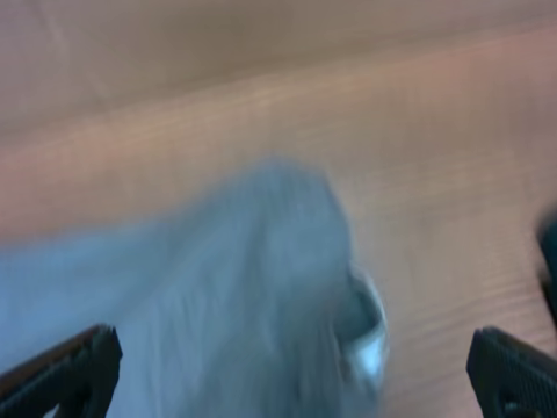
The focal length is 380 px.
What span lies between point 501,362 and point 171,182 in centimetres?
30.6

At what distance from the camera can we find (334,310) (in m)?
0.30

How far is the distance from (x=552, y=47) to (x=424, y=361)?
1.121 ft

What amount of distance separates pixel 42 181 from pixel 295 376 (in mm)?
282

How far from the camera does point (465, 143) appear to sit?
0.34 m

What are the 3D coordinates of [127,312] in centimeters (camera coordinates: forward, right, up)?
(30.6, -12.1, -8.3)

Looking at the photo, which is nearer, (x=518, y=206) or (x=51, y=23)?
(x=51, y=23)

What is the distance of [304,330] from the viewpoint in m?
0.29

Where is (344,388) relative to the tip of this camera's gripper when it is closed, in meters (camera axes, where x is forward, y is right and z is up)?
(0.184, 0.045, -0.099)

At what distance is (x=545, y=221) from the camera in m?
0.31

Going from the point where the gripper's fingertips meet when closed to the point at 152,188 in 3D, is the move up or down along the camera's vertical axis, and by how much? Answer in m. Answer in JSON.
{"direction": "up", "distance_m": 0.053}

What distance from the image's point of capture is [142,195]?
13.38 inches

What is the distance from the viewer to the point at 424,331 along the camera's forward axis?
288mm

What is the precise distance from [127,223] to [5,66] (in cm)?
15.0

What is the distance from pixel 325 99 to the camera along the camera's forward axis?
1.192ft

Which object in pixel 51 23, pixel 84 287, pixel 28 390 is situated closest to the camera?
pixel 28 390

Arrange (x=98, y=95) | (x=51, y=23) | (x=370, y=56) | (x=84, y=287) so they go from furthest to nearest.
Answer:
(x=370, y=56) > (x=98, y=95) > (x=84, y=287) > (x=51, y=23)

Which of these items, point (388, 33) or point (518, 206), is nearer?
point (518, 206)

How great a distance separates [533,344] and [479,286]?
56 millimetres

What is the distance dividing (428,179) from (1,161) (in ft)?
1.29

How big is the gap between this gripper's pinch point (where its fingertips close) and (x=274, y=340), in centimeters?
20.9

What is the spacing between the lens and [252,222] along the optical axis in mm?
321

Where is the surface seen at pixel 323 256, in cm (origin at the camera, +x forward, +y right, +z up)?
(30.9, 3.7, -3.9)

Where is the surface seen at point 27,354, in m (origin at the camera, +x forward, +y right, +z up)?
(0.299, -0.195, -0.113)

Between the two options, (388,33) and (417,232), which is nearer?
(417,232)

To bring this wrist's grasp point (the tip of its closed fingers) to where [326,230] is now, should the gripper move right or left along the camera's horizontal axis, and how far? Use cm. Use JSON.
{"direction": "right", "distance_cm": 3.7}

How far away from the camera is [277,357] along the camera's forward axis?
288mm
